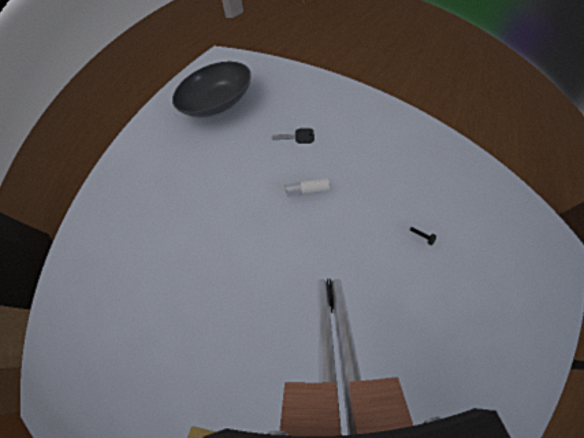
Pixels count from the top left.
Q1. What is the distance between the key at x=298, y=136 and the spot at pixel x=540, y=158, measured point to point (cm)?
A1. 228.9cm

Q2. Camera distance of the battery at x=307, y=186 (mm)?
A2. 268mm

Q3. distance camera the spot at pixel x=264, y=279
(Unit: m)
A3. 0.248m

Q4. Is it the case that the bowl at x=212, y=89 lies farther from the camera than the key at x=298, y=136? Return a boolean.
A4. True

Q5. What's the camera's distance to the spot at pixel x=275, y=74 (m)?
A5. 0.366m

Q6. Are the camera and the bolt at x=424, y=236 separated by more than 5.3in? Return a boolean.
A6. True

